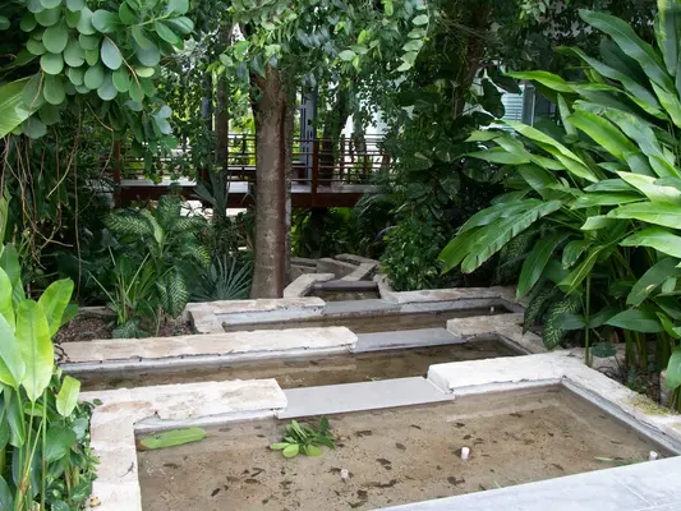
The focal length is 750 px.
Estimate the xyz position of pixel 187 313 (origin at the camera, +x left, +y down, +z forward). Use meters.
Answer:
(1.14, 0.43, 5.56)

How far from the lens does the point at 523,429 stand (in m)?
4.01

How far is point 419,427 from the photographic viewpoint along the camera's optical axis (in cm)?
398

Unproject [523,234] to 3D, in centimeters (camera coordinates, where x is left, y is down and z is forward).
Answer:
(-124, -14, 512)

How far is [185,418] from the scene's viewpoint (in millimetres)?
3757

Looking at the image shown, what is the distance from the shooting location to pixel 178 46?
253cm

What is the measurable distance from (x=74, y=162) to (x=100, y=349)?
1.26m

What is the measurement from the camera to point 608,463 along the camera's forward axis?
366 cm

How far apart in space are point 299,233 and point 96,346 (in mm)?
5816

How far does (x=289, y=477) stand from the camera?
3407mm

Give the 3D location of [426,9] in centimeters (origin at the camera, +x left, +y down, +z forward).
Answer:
(-40, -116, 355)

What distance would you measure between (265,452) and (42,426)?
1.36 m

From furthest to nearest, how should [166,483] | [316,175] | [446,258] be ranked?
[316,175], [446,258], [166,483]

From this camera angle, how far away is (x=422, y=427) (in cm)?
398

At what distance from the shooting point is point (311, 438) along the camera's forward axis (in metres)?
3.71

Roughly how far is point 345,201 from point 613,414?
6.31 m

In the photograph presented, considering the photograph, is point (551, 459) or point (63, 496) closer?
point (63, 496)

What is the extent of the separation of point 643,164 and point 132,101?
2.70 m

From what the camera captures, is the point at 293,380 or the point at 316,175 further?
the point at 316,175

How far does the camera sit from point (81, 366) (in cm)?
446

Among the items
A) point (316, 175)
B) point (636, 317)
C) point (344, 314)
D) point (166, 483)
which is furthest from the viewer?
point (316, 175)

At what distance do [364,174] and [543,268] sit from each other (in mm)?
6564

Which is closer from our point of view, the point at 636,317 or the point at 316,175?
the point at 636,317
